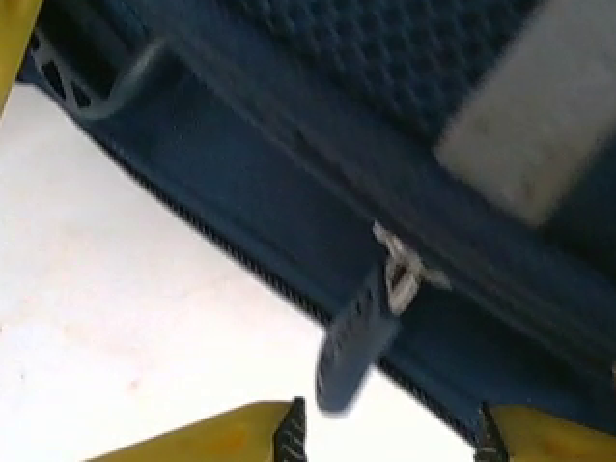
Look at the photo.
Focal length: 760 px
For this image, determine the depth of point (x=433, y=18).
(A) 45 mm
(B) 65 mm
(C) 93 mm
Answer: B
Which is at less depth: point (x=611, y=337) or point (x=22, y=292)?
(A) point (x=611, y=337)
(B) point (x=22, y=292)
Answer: A
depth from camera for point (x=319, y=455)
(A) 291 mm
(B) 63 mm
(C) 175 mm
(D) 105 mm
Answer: C
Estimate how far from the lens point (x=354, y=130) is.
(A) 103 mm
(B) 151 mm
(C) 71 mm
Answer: C
